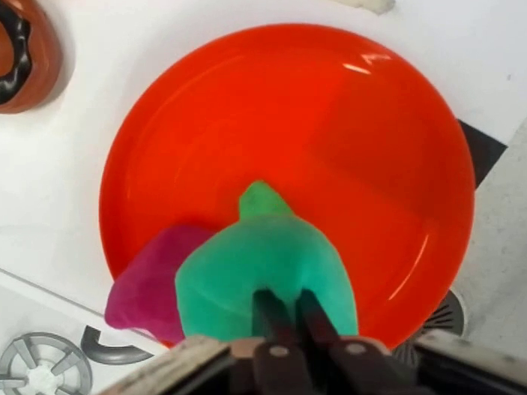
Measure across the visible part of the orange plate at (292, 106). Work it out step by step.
Real size ≈ 17.4 cm
Edges: (121, 126), (472, 215)
Size in the image = √((472 − 121)² + (215 − 126)²) = 362 px
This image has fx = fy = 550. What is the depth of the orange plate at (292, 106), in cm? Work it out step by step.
Depth = focal length × real size / size in the image = 550 × 17.4 / 362 = 26.4 cm
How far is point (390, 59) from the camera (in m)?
0.245
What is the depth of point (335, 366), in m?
0.126
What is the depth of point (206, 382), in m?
0.114
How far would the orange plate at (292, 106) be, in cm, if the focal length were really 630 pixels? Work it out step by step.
Depth = focal length × real size / size in the image = 630 × 17.4 / 362 = 30.3 cm
